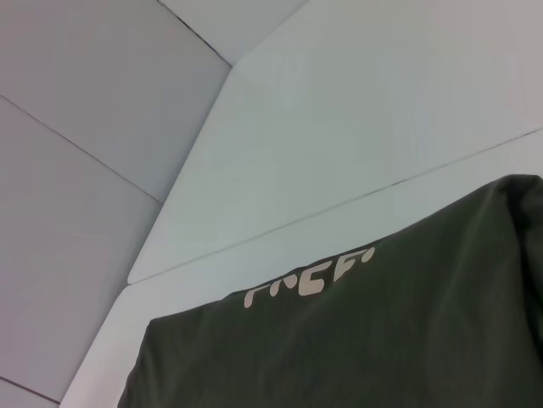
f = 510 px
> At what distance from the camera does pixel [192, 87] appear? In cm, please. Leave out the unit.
113.9
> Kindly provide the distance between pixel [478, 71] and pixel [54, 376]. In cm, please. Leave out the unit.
74.5
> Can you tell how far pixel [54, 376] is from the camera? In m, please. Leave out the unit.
0.817
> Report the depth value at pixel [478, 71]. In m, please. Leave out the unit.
0.459
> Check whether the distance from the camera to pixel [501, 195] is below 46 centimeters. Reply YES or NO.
YES
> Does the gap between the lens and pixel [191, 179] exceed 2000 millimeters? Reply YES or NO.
NO
